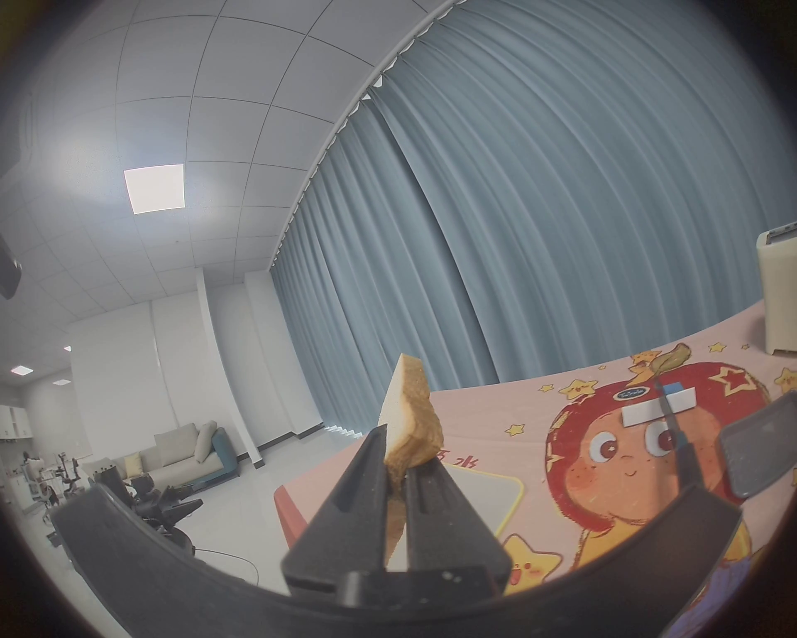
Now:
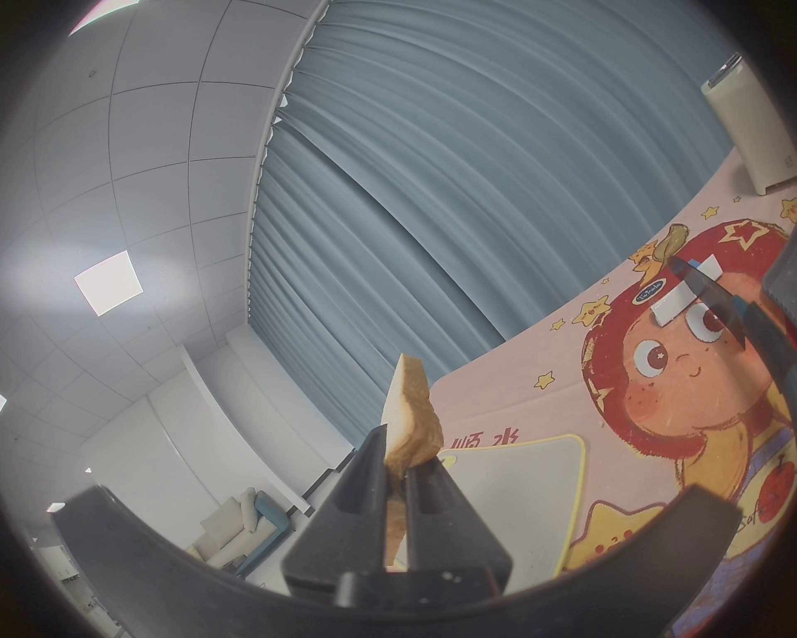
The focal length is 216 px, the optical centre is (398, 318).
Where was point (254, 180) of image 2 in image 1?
[325, 144]
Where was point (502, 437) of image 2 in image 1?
[463, 461]
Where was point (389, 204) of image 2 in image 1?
[443, 217]
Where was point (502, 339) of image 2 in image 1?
[497, 378]
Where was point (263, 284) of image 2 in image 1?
[298, 242]
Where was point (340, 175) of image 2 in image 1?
[407, 172]
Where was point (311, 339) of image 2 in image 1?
[323, 310]
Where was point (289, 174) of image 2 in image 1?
[359, 151]
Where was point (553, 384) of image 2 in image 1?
[520, 435]
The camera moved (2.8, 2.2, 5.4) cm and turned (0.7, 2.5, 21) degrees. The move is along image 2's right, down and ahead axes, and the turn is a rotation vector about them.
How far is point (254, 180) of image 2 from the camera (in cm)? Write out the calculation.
Same point in image 1: (325, 144)
Lens distortion: too large to triangulate
Depth ≈ 154.8 cm
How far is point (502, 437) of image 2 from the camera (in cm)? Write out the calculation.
Same point in image 1: (463, 461)
Lens distortion: too large to triangulate
Depth ≈ 26.7 cm
